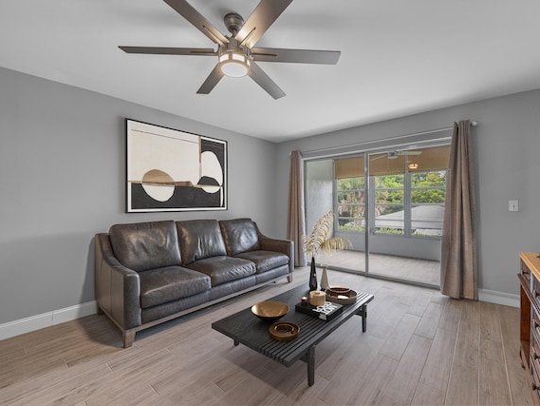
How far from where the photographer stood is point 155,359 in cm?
204

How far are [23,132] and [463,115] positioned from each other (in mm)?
4922

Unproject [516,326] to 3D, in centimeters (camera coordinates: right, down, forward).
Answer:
(241, 120, 237)

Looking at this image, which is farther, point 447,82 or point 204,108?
point 204,108

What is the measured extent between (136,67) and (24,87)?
115cm

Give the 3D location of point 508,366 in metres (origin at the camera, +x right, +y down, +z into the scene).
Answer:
(1.77, 1.21, 1.81)

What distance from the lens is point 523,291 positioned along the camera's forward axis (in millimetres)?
1925

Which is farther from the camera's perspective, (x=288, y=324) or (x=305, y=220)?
(x=305, y=220)

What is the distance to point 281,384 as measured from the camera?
5.63 feet

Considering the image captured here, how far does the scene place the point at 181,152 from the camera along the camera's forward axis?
3.69 metres

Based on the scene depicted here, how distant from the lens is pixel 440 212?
361 cm

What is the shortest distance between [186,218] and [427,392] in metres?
3.31

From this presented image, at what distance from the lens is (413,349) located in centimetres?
206

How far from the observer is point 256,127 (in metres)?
4.24

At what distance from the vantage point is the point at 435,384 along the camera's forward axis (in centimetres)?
166

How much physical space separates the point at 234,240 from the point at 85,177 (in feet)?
6.52

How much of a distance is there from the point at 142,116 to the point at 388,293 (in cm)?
397

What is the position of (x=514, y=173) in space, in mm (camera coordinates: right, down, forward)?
(2843, -342, 2823)

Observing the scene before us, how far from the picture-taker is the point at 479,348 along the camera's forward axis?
2.04 m

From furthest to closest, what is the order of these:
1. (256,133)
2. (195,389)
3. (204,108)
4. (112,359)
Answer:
(256,133) → (204,108) → (112,359) → (195,389)

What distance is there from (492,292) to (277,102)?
11.5ft

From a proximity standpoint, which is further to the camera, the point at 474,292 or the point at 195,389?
the point at 474,292

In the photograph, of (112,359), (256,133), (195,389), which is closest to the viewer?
(195,389)
